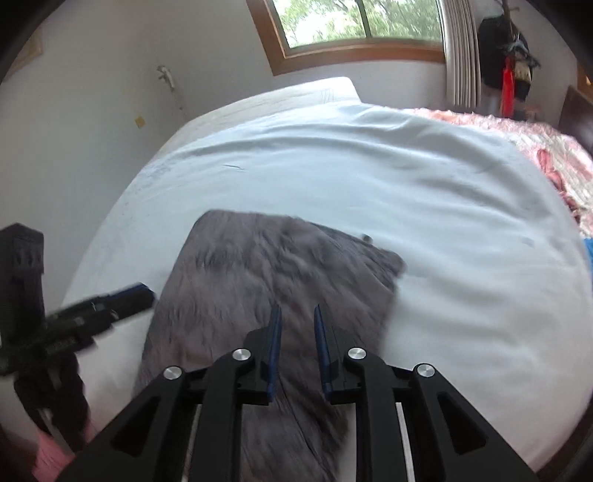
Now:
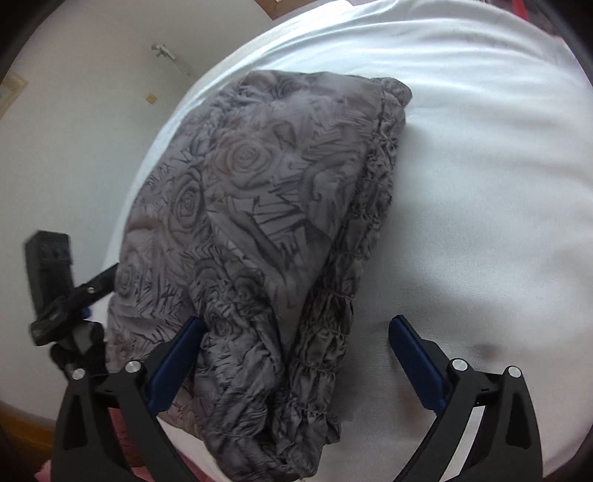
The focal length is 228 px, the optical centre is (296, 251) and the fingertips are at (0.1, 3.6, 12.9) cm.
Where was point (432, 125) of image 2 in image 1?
[411, 294]
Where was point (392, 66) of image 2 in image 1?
[389, 212]
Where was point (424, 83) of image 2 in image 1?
[413, 247]
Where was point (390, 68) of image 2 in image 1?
[386, 214]
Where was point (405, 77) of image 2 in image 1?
[397, 233]
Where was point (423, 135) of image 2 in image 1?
[405, 301]
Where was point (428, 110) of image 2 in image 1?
[411, 277]
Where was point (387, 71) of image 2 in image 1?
[384, 218]
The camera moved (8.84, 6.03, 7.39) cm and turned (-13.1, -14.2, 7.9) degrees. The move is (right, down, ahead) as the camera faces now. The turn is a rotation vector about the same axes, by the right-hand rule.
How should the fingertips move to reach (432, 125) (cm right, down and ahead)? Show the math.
Same point in image 1: (411, 294)
Lens distortion: too large to triangulate
Estimated depth: about 11.3 cm
Right of the camera: about 8.9 cm
Down from the camera: about -8.3 cm
From the fingertips = (right, down, depth) - fingertips = (8.9, -8.3, 11.3) - (0.1, 3.6, 12.9) = (8.8, -11.9, -1.6) cm
If I closed now, would that point be between the fingertips? no
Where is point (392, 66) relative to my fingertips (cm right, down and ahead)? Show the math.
Same point in image 1: (389, 212)
Lens distortion: too large to triangulate
Estimated depth: about 14.9 cm
Right of the camera: about 9.1 cm
Down from the camera: about -17.7 cm
From the fingertips = (right, down, depth) - fingertips = (9.1, -17.7, 14.9) - (0.1, 3.6, 12.9) = (9.0, -21.3, 2.0) cm
If I closed now, would that point be between the fingertips? no
